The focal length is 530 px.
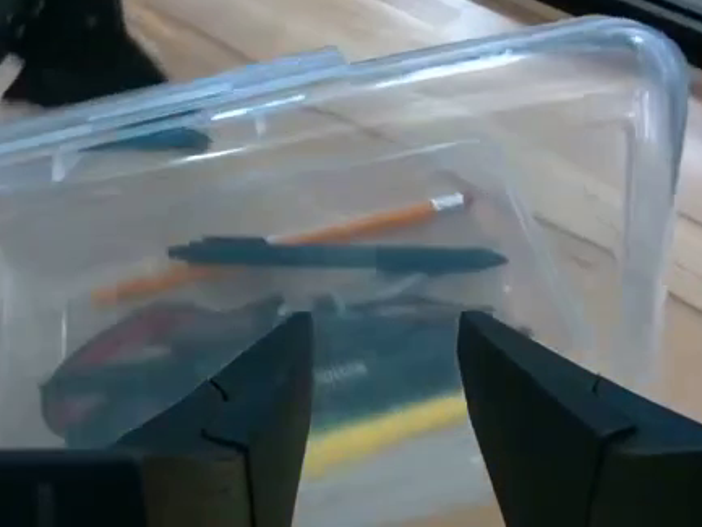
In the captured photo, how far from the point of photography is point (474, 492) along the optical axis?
0.199 m

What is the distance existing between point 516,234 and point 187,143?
0.162 m

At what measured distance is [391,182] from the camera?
264 millimetres

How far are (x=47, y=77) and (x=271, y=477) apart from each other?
193 mm

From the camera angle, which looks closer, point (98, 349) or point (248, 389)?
point (248, 389)

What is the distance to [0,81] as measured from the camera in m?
0.316

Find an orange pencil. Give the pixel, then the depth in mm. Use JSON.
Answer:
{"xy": [391, 219], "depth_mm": 254}

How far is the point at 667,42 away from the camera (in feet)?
0.916

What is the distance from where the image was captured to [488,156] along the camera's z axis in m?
0.266

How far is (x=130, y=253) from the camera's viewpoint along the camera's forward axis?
25.4 cm

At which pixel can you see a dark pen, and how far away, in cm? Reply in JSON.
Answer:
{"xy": [334, 258], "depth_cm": 24.6}

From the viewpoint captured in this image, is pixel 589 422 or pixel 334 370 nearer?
pixel 589 422

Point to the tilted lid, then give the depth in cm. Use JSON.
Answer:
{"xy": [318, 156], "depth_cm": 27.4}

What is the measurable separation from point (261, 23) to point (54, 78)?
0.156 m

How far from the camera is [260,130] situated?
0.278m

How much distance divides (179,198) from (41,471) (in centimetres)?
24.6

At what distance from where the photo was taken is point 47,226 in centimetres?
26.1

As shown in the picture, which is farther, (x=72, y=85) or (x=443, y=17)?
(x=443, y=17)

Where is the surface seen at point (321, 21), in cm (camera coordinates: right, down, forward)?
(-1.8, -14.7, 31.8)

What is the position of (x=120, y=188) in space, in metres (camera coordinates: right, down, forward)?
(-0.117, -0.038, 0.267)
